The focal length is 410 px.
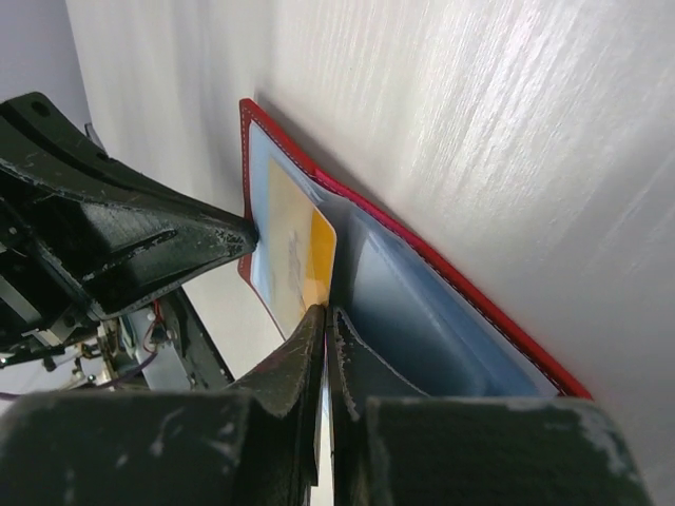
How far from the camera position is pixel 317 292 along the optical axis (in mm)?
145

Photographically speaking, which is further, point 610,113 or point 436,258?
point 436,258

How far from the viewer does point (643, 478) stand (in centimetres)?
8.4

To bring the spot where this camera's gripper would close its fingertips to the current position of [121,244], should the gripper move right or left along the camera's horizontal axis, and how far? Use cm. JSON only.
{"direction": "left", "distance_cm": 9.6}

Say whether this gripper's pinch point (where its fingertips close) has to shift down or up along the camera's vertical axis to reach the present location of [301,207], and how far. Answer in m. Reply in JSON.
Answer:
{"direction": "up", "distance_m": 0.037}

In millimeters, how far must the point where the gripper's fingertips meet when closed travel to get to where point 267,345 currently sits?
107

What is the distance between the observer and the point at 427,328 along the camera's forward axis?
10.7 cm

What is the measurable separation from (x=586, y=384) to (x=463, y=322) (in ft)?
0.094

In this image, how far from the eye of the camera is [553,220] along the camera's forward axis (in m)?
0.085

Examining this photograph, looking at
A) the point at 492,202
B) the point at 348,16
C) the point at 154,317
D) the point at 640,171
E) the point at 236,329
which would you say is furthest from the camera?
the point at 154,317

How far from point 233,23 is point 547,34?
13.7 centimetres

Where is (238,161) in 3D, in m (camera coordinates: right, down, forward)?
(-0.049, -0.047, 0.204)

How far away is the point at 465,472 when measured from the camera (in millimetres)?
30

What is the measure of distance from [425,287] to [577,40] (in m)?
0.061

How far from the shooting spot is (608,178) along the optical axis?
75 millimetres

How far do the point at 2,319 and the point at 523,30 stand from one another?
0.224 metres

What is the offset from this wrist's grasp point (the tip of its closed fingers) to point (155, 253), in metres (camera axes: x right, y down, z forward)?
(-0.082, -0.022, 0.044)

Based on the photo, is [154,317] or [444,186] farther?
[154,317]

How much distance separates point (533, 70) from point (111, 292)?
0.644 ft

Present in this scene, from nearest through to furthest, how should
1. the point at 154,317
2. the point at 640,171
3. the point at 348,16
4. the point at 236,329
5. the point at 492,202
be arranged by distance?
the point at 640,171 → the point at 492,202 → the point at 348,16 → the point at 236,329 → the point at 154,317

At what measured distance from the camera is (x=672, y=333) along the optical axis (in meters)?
0.073

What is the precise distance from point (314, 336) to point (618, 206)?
74 mm

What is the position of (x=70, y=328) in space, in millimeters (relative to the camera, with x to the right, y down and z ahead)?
(-124, 33, 190)

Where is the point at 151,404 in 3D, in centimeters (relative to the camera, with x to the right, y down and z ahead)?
(-1.5, 1.2, 3.3)

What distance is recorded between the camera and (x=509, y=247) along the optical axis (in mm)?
95

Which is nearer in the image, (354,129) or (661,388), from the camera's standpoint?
(661,388)

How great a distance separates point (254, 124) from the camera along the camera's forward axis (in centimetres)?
16.3
